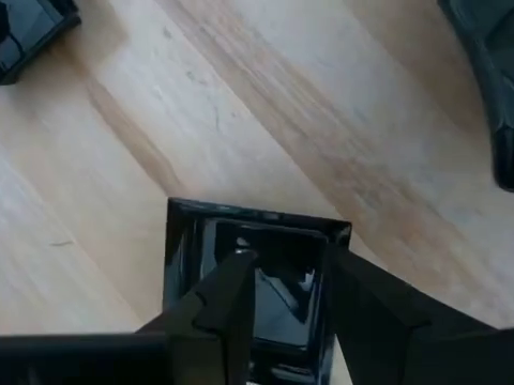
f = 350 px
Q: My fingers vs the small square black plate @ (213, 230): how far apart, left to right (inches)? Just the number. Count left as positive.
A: 1.0
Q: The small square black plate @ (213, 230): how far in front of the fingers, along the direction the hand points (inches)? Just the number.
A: 0.7
